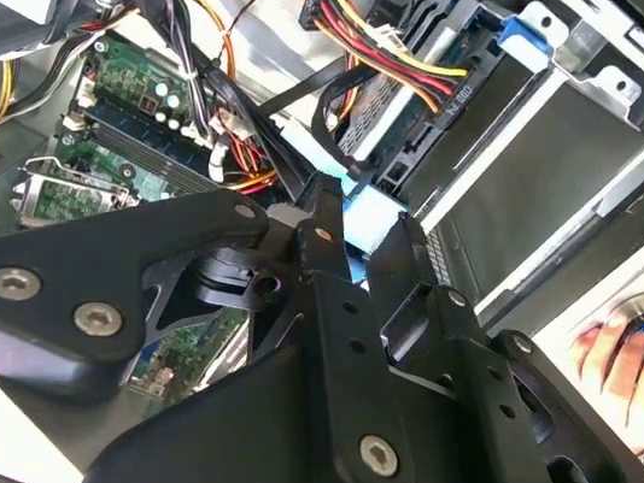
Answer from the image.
| nearer of pixel (230,341) and pixel (54,372) | Pixel (54,372). |
| pixel (378,406) range from camera | 7.0 cm. |
| distance camera to pixel (170,81) | 30.6 cm. |
| depth to pixel (590,348) | 41.9 cm. |
| farther item, pixel (408,159) vs pixel (154,133) | Pixel (154,133). |
